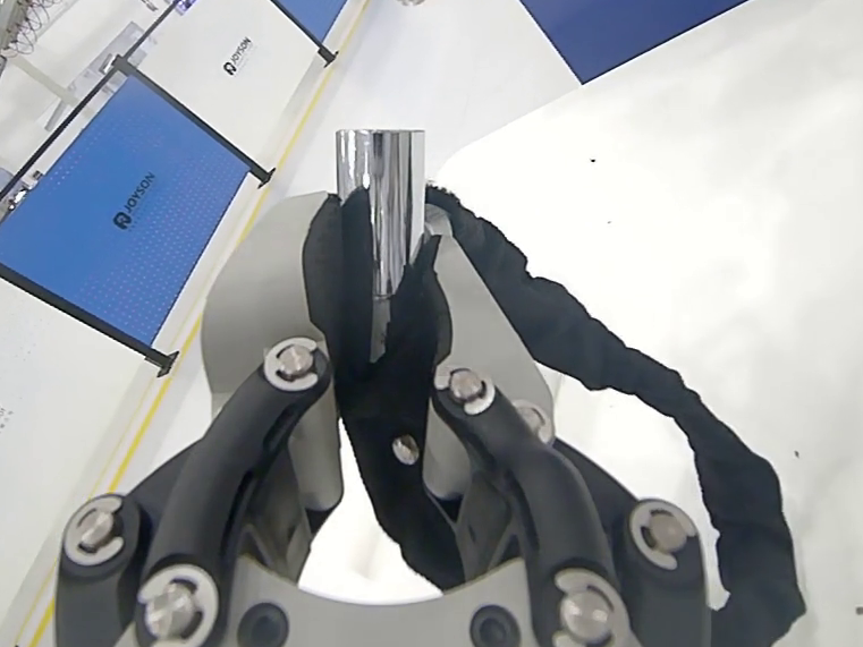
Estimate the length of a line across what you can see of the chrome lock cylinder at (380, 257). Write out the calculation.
Physical size ≈ 4.8 cm
Edges: (380, 129), (380, 352)
Size in pixels = 352 - 129 = 223 px
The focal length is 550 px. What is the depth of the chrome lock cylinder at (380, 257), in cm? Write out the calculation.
Distance = focal length * physical size / size in pixels = 550 * 4.8 / 223 = 11.8 cm
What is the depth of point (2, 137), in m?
4.887
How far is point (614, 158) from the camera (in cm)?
52.2
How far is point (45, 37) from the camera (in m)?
4.856
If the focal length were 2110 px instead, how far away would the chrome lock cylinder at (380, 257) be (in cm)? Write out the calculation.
Distance = focal length * physical size / size in pixels = 2110 * 4.8 / 223 = 45.4 cm
